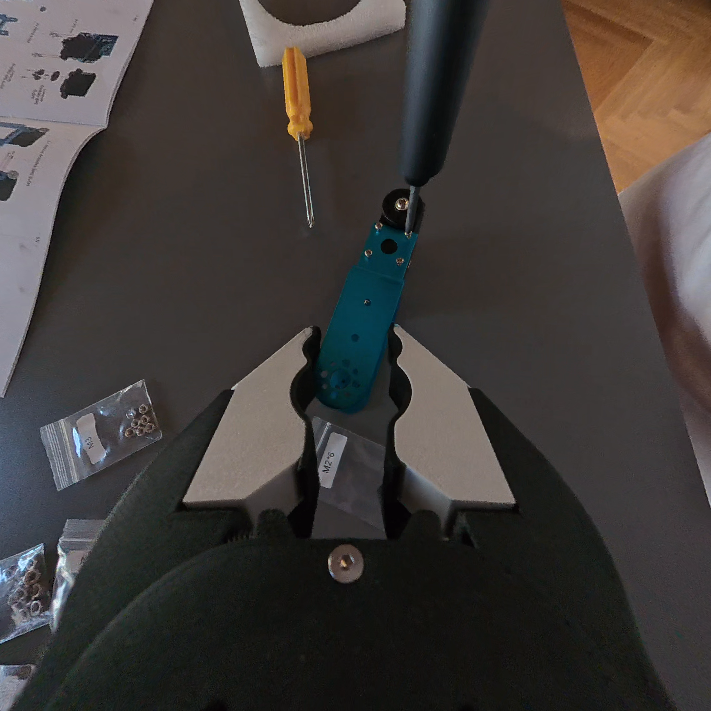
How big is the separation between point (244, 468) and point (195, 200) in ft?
0.703

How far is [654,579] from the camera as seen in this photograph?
152 mm

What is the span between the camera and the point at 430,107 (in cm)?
7.8

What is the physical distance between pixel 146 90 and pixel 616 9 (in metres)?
2.572

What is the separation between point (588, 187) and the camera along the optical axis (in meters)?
0.198

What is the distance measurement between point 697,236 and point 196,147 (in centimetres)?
34.6

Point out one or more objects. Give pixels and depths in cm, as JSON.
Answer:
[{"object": "teal servo bracket", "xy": [361, 331], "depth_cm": 13.0}, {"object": "corner screw", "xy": [408, 234], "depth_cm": 13.9}, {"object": "dark table", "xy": [192, 269], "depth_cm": 20.0}]

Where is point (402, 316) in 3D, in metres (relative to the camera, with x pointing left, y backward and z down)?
(-0.029, -0.187, -0.025)

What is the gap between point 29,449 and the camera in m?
0.181

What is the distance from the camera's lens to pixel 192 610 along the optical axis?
1.78 inches

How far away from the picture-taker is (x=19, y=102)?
23.1 cm

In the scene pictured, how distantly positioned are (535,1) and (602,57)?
6.792 ft

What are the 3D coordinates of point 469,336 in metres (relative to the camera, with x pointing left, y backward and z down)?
(-0.070, -0.183, -0.012)

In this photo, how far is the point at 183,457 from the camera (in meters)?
0.073

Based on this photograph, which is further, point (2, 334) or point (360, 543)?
point (2, 334)

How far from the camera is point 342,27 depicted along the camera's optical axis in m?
0.221

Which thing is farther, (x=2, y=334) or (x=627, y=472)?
(x=2, y=334)

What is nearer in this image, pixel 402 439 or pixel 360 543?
pixel 360 543
